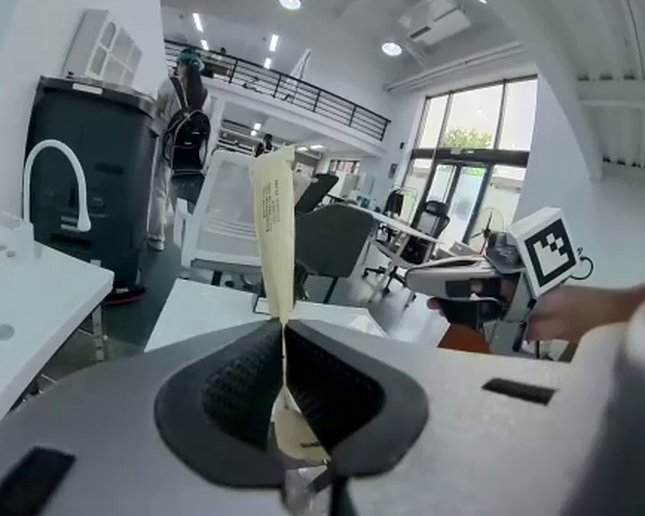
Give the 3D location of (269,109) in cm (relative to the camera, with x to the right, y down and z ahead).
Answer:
(-126.2, -381.2, 481.1)

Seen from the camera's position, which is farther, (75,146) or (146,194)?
(146,194)

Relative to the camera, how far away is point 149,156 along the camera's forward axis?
774mm

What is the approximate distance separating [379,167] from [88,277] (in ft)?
23.671

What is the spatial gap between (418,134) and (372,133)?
1394 mm

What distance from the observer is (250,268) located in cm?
100.0

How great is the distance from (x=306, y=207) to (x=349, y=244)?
509mm

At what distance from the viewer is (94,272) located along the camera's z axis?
1.332ft

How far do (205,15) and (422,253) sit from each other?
22.298ft

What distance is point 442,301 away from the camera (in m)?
0.290

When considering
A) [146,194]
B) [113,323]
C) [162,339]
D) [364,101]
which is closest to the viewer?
[162,339]

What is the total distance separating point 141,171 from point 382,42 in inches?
269.77

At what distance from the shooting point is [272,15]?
11.058 ft

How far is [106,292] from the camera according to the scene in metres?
0.428

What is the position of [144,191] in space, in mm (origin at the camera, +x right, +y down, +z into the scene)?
(-869, -301, 848)

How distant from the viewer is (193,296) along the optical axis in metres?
0.576

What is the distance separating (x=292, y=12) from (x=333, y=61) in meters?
1.729

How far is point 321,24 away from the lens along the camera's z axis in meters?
3.818

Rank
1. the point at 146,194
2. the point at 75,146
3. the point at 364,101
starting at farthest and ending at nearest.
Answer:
the point at 364,101, the point at 146,194, the point at 75,146

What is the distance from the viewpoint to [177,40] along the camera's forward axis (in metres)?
3.191

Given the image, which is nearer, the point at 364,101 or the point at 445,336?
the point at 445,336

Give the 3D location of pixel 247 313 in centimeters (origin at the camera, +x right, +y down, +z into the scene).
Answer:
(-21.0, 16.4, 62.4)

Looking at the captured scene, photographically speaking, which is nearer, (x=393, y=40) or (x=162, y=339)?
(x=162, y=339)
